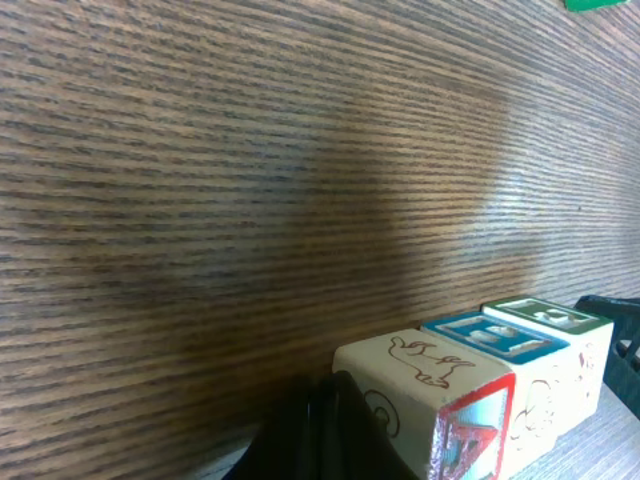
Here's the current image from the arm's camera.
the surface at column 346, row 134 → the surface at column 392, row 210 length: 2.4 centimetres
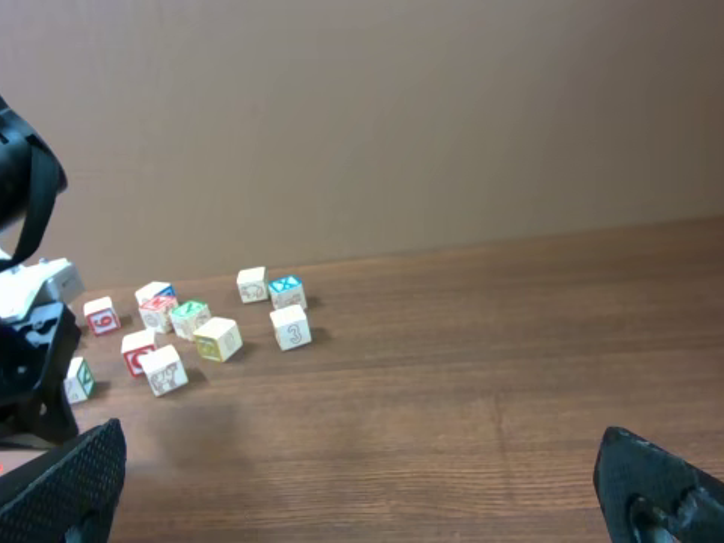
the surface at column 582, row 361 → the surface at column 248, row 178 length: 42.7 centimetres
